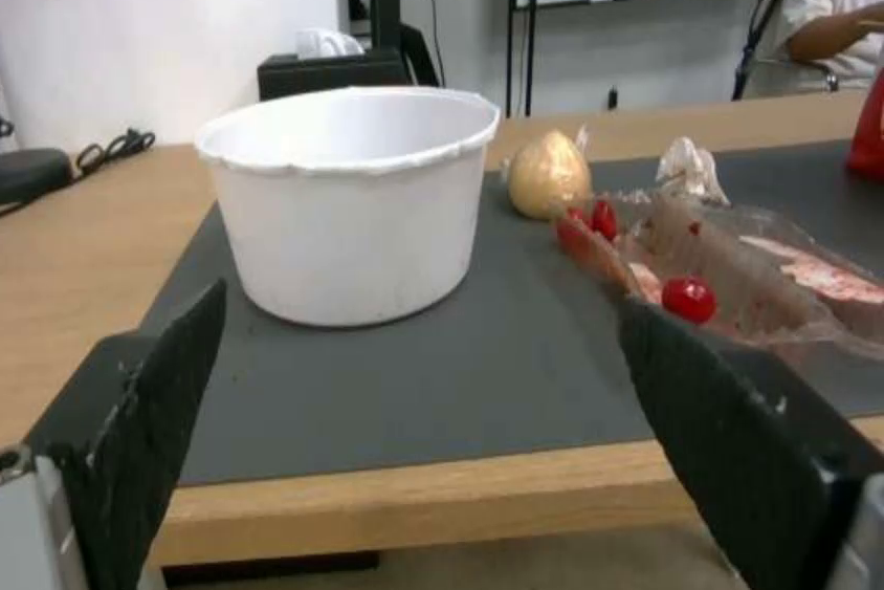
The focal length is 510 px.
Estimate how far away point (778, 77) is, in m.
1.833
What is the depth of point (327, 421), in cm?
28.3
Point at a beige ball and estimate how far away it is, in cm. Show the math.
Position in the image: (550, 173)
Edge pixels: (510, 195), (585, 158)
Apparent size = √((585 − 510)² + (195 − 158)²) = 84 px
Real size ≈ 7.3 cm
Distance from the camera = focal length × real size ÷ apparent size = 510 × 7.3 ÷ 84 = 44.3 cm
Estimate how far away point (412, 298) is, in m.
0.352
